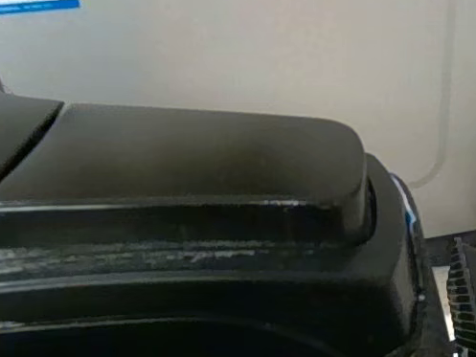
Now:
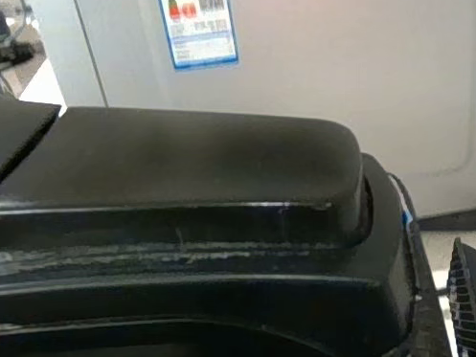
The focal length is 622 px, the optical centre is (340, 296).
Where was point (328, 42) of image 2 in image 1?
out of view
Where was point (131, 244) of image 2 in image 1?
on the gripper
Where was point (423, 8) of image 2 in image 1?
out of view
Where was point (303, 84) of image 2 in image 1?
[189, 51]
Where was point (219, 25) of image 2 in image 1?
out of view
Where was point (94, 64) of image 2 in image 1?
out of view
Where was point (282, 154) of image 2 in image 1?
on the gripper
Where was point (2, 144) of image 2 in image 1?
on the gripper
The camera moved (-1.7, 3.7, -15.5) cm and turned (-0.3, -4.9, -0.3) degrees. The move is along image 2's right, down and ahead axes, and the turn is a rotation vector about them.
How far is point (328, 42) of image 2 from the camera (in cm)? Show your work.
In image 1: out of view, so can't triangulate
Estimated depth: about 42.5 cm
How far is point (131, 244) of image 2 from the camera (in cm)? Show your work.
In image 1: it moves with the camera, so can't triangulate
Estimated depth: about 6.4 cm
